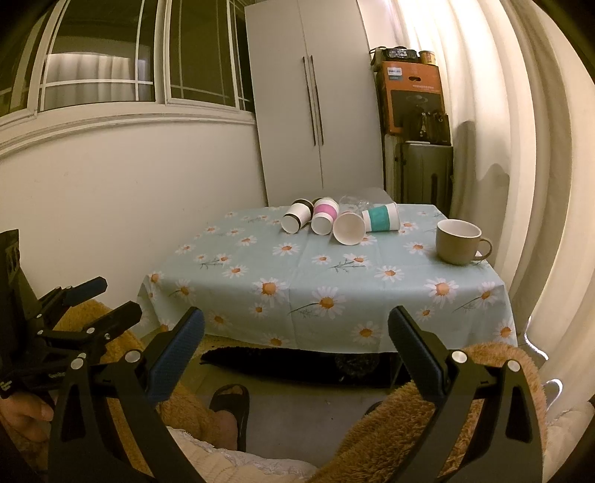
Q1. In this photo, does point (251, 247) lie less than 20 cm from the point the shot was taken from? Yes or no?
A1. no

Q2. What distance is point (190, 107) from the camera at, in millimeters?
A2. Point (190, 107) sits about 975 mm away.

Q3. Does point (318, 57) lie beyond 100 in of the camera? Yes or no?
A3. no

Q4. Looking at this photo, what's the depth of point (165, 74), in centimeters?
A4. 73.3 cm, roughly.

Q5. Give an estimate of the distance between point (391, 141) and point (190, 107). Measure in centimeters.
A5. I get 133.1 cm.

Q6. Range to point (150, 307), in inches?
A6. Around 19.6 in.

